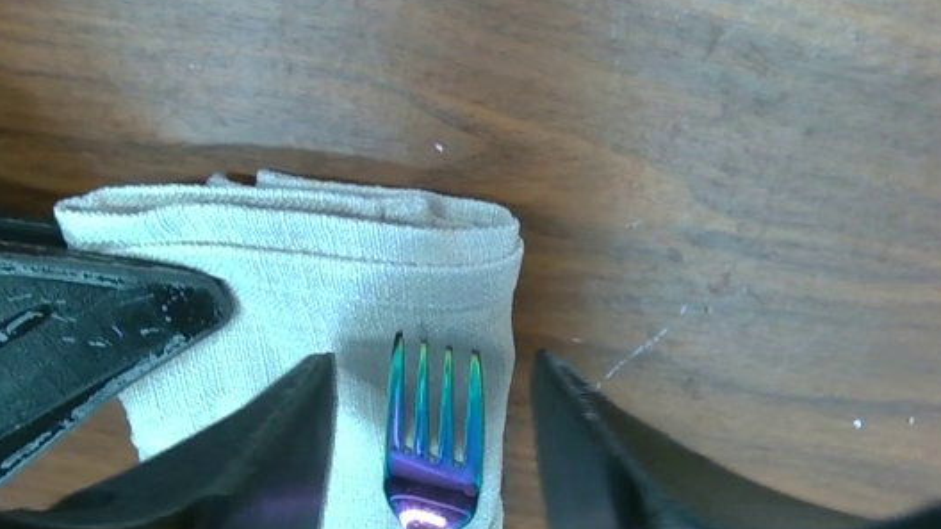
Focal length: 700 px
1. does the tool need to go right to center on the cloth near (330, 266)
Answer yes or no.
No.
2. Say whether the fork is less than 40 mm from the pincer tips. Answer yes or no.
Yes.
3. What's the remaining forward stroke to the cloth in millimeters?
14
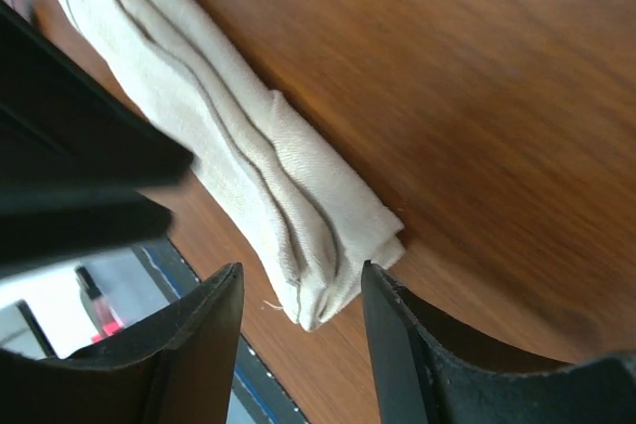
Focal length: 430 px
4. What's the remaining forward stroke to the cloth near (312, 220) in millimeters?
25
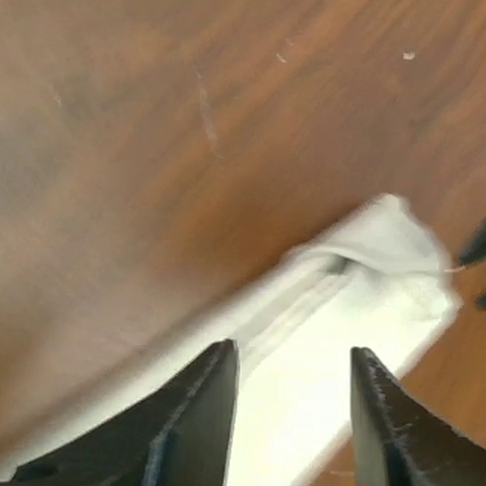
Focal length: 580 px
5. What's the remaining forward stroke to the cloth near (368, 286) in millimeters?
102
